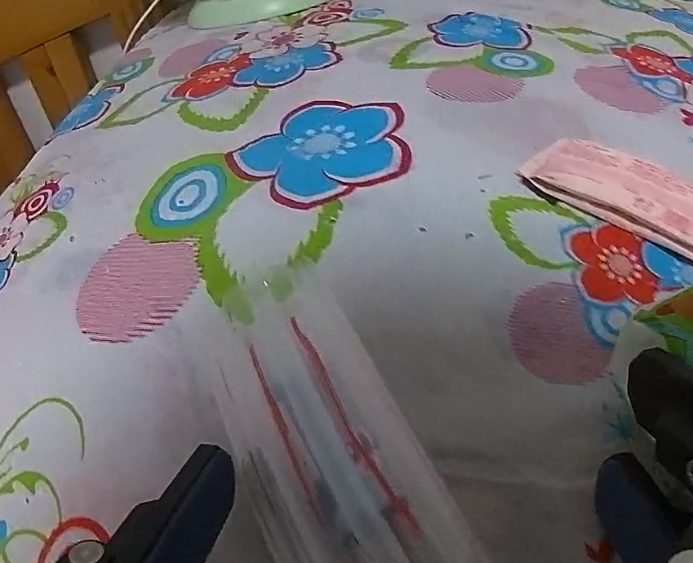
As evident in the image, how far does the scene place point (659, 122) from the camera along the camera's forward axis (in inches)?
8.29

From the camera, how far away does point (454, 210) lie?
0.18 meters

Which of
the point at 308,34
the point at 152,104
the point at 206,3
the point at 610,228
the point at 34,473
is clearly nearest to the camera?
the point at 34,473

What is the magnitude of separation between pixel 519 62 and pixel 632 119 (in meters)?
0.09

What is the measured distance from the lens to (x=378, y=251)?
173mm

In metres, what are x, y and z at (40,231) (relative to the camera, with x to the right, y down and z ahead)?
(-0.162, -0.028, 0.228)

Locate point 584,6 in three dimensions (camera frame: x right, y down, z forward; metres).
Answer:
(0.197, -0.246, 0.355)

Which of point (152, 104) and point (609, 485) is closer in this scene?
point (609, 485)

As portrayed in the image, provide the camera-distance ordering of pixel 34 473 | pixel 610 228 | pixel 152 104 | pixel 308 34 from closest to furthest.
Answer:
pixel 34 473 < pixel 610 228 < pixel 152 104 < pixel 308 34

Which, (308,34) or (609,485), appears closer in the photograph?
(609,485)

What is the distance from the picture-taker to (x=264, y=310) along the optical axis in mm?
162

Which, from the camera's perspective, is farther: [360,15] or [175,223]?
[360,15]

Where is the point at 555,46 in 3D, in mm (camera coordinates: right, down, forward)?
(132, -158, 285)

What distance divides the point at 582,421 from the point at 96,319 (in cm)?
16.9

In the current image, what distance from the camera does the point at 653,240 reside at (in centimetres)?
15.4

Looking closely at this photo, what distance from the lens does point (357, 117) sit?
0.24m

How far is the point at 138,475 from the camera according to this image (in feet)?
0.42

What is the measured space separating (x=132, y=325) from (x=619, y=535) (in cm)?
16.1

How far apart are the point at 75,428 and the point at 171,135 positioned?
179 mm

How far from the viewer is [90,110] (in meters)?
0.33

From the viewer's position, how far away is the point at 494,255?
16.3 cm

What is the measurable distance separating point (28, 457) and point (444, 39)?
1.074ft

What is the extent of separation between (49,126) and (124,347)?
2.178 feet
